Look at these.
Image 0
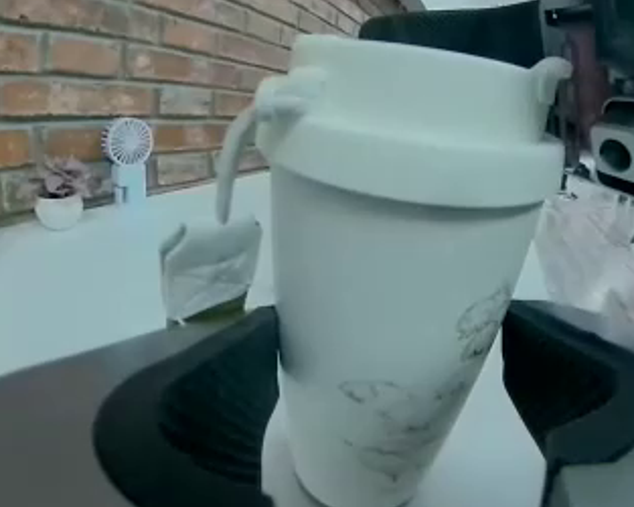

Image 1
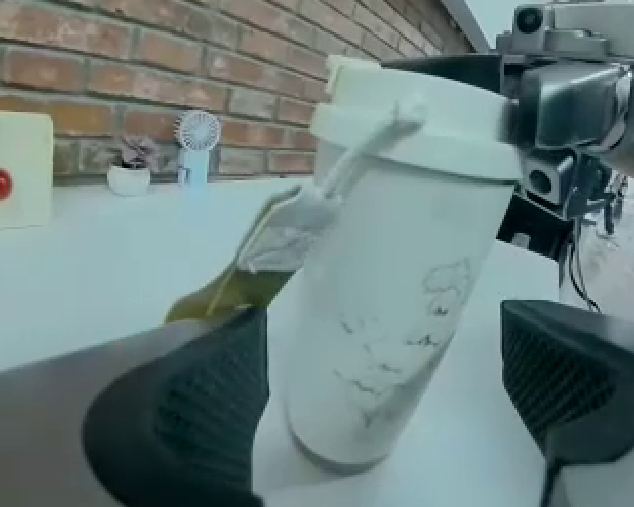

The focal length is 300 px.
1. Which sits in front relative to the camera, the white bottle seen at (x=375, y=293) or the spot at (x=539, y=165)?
white bottle seen at (x=375, y=293)
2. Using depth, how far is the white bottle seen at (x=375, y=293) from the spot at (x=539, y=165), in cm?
13.5
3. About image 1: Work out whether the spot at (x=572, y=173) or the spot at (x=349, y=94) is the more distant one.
spot at (x=572, y=173)
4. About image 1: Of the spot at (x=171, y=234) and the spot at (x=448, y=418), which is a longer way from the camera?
spot at (x=171, y=234)
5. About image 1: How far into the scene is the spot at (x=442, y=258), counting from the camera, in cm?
9.1
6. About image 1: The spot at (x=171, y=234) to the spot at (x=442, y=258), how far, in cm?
35.0
